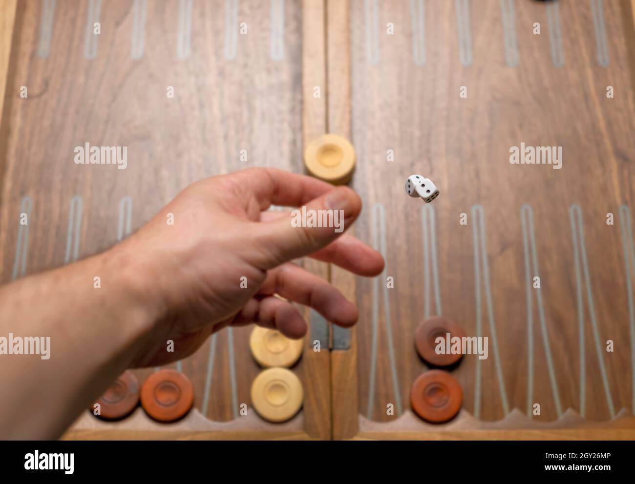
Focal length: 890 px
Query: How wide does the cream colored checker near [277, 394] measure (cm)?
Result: 3.0 cm
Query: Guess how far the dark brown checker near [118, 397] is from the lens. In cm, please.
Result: 49.8 cm
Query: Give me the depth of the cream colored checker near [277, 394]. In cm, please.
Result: 50.1 cm
